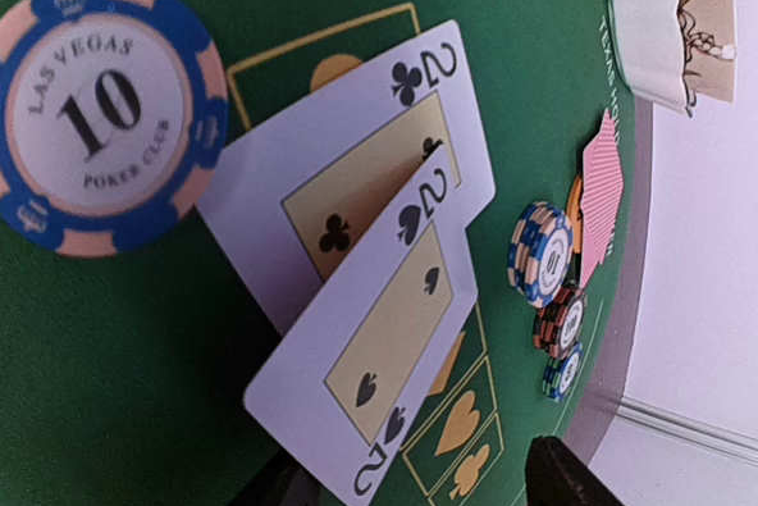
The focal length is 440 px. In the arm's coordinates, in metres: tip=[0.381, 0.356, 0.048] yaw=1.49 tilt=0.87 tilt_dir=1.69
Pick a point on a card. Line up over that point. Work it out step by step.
Card: at (339, 392)
Going straight down, the gripper lands at: (366, 428)
Error right in the picture ≈ -0.007 m
Error up in the picture ≈ 0.015 m
Picture right, in the arm's axes = (cos(yaw), sin(yaw)) = (cos(1.49), sin(1.49)) = (0.081, 0.997)
Picture up, in the arm's axes = (-sin(yaw), cos(yaw)) = (-0.997, 0.081)
Move = error right × picture right + error up × picture up = -0.007 × (0.081, 0.997) + 0.015 × (-0.997, 0.081) = (-0.016, -0.006) m
Target = tip + move = (0.381, 0.356) + (-0.016, -0.006) = (0.365, 0.350) m
Distance to move = √((-0.016)² + (-0.006)²) = 0.017 m
Lined up before the move (within 0.02 m)? 0.017 < 0.02, so yes
